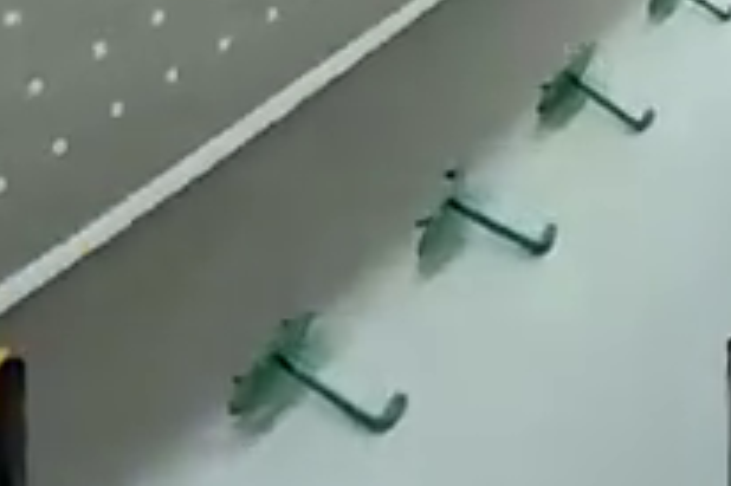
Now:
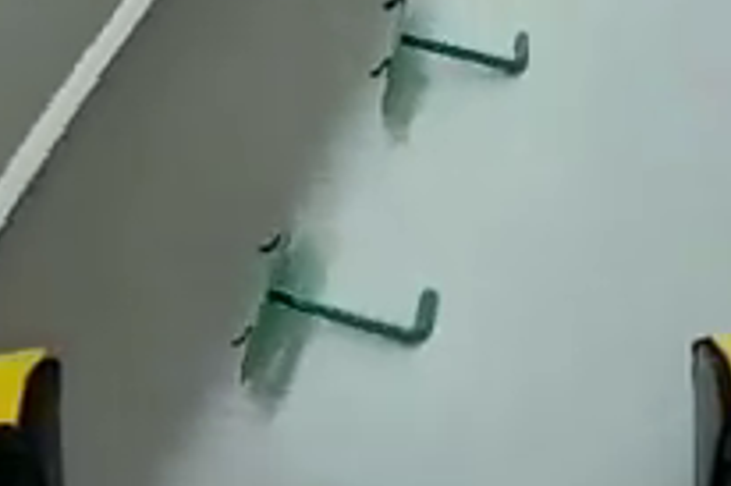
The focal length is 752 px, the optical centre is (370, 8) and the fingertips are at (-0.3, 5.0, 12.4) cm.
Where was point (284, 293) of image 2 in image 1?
[288, 361]
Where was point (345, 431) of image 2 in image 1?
[303, 481]
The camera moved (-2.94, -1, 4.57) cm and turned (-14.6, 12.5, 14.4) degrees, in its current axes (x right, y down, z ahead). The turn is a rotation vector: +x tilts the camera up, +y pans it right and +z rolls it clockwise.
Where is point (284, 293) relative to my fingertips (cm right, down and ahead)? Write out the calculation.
Match in image 1: (288, 361)
Lens distortion: too large to triangulate
Estimated depth ≈ 18.2 cm
Right of the camera ≈ -2.2 cm
Down from the camera ≈ 7.3 cm
From the fingertips = (right, down, depth) − fingertips = (-2.2, 7.3, 18.2) − (-0.3, 5.0, 12.4) = (-1.9, 2.3, 5.8) cm
Is that point where the fingertips would close? no
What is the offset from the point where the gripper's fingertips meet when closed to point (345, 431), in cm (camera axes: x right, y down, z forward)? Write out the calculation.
Match in image 1: (303, 481)
Lens distortion: too large to triangulate
Estimated depth ≈ 16.0 cm
Right of the camera ≈ -0.6 cm
Down from the camera ≈ 10.1 cm
From the fingertips = (right, down, depth) − fingertips = (-0.6, 10.1, 16.0) − (-0.3, 5.0, 12.4) = (-0.3, 5.1, 3.6) cm
Is that point where the fingertips would close? no
